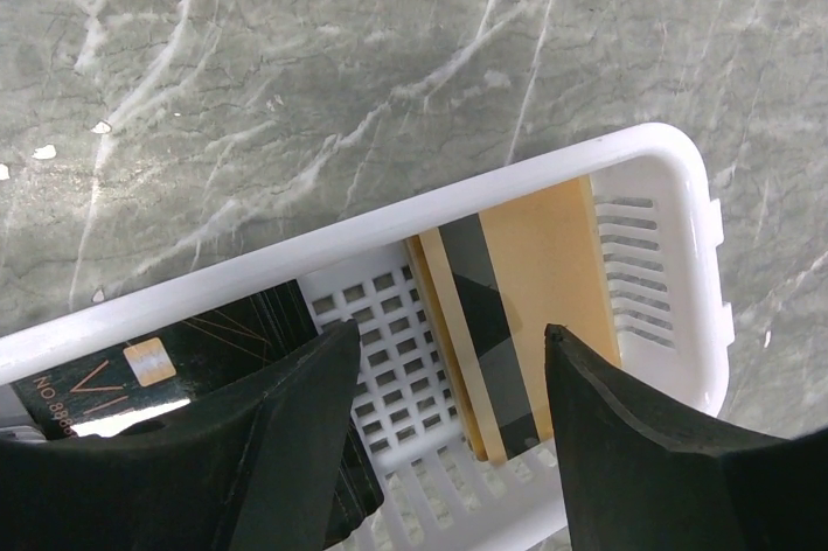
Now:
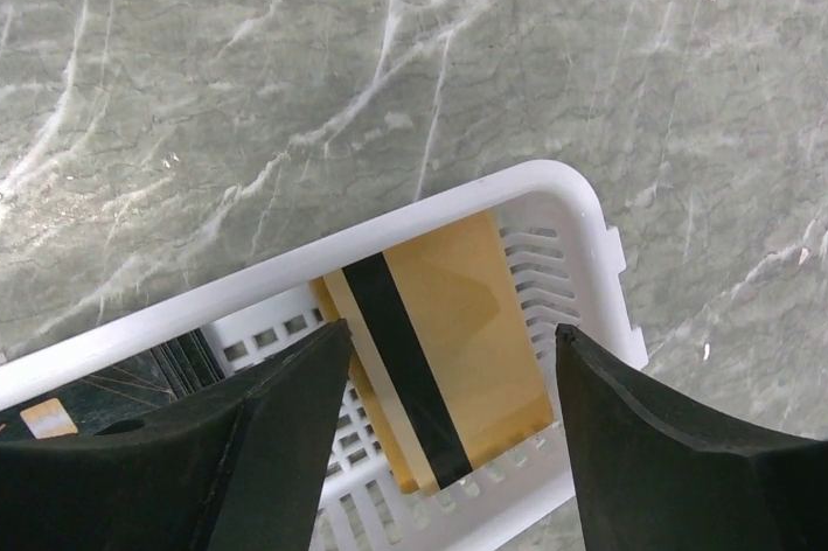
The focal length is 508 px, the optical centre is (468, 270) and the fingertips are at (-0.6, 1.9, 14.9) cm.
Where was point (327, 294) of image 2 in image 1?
[422, 253]
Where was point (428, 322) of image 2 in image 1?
[513, 289]
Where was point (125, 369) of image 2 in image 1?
[225, 314]
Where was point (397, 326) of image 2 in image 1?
[484, 290]
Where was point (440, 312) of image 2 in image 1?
[529, 278]
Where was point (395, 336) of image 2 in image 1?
[481, 300]
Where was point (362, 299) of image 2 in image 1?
[454, 260]
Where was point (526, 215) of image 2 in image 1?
[624, 183]
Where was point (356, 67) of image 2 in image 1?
[461, 20]
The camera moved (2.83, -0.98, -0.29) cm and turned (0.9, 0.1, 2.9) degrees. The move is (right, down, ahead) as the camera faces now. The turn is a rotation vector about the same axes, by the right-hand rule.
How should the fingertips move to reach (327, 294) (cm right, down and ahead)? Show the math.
Match in image 1: (422, 253)
Lens distortion: small
With the camera's turn undone = (422, 253) rotated by (-0.9, -0.1, -2.9) degrees = (421, 263)
Shift in x = 421 - 327 = 94 px
Pixels from centre = 421 - 468 = -47 px
Depth = (focal length × move right - pixels from centre × move ahead) / shift = (508 × 2.83 - (-47) × (-0.29)) / 94 = (1437.64 - 13.63) / 94 = 1424.01 / 94 = 15.1 cm
Right of the camera = (x - centre x) × depth / focal length = (327 - 468) × 15.1 / 508 = -4.2 cm
Down from the camera = (y - centre y) × depth / focal length = (294 - 270) × 15.1 / 508 = 0.7 cm
Offset = (right, down, depth) - fingertips = (-4.2, 0.7, 15.1) - (-0.6, 1.9, 14.9) = (-3.6, -1.2, 0.2) cm
Is that point where the fingertips would close? maybe
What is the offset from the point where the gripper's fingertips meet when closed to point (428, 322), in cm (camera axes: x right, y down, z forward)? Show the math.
Match in image 1: (513, 289)
Lens distortion: small
With the camera's turn undone = (513, 289) rotated by (-0.9, -0.1, -2.9) degrees = (513, 295)
Shift in x = 513 - 428 = 85 px
Pixels from centre = 513 - 468 = 45 px
Depth = (focal length × move right - pixels from centre × move ahead) / shift = (508 × 2.83 - 45 × (-0.29)) / 85 = (1437.64 - (-13.05)) / 85 = 1450.69 / 85 = 17.1 cm
Right of the camera = (x - centre x) × depth / focal length = (428 - 468) × 17.1 / 508 = -1.3 cm
Down from the camera = (y - centre y) × depth / focal length = (322 - 270) × 17.1 / 508 = 1.8 cm
Offset = (right, down, depth) - fingertips = (-1.3, 1.8, 17.1) - (-0.6, 1.9, 14.9) = (-0.7, -0.1, 2.2) cm
Is that point where the fingertips would close? maybe
